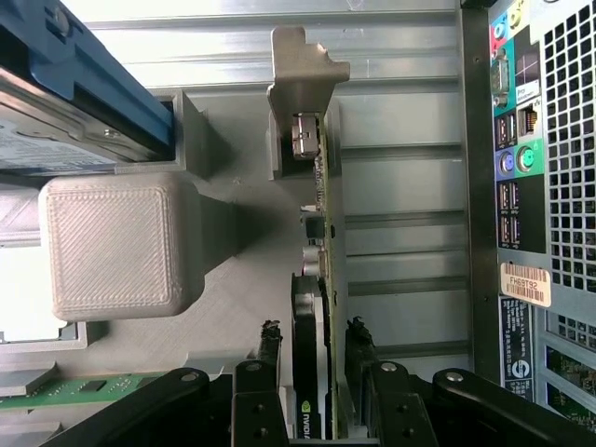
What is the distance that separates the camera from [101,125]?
0.116 metres

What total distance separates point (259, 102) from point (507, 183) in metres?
0.142

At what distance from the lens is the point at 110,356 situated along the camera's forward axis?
0.208 metres

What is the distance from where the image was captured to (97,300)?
0.229 ft

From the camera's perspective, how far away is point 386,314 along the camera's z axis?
0.219 meters

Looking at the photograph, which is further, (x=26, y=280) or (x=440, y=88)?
(x=440, y=88)

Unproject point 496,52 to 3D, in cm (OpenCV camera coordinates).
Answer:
(10.4, -9.2, 19.0)

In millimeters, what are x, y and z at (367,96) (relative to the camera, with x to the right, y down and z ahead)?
(41, -77, 215)

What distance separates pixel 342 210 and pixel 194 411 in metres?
0.145

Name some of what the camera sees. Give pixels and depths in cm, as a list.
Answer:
- gpu (321, 209): 14.4 cm

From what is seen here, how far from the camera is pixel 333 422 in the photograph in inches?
5.43

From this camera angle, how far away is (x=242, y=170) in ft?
0.691

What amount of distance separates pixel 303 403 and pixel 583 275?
0.123 m

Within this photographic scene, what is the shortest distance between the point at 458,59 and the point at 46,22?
0.660 ft

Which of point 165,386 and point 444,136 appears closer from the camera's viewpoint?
point 165,386

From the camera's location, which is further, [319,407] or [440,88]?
[440,88]

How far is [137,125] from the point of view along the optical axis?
0.134 metres

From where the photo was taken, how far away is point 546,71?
160 mm
